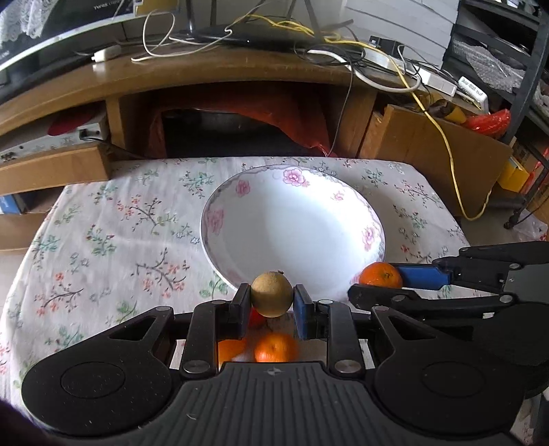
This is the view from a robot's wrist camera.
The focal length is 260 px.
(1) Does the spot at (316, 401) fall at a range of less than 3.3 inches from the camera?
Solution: yes
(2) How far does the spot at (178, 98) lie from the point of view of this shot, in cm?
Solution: 36.4 centimeters
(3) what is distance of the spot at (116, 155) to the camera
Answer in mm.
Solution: 326 millimeters
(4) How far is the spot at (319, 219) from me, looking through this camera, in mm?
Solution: 287 millimeters
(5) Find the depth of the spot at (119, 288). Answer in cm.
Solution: 20.6 centimeters
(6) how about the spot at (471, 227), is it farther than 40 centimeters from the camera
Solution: yes
